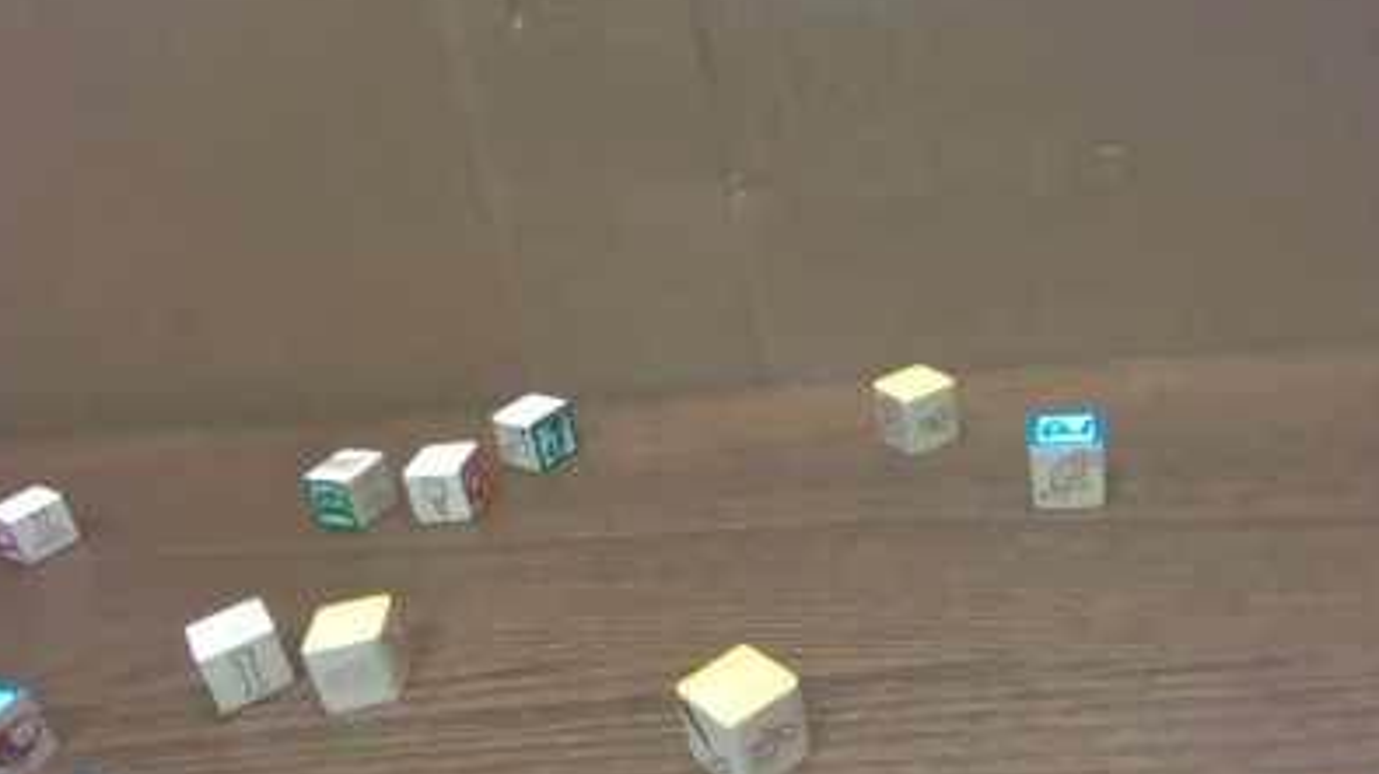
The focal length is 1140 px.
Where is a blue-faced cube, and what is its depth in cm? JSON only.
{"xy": [1069, 432], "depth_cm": 46.6}
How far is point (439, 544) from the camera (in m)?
0.547
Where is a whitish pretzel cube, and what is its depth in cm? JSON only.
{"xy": [740, 691], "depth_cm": 35.8}
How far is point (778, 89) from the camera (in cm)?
57.3
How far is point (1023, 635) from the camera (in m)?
0.405
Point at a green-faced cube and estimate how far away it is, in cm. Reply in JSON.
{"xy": [351, 485], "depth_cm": 56.7}
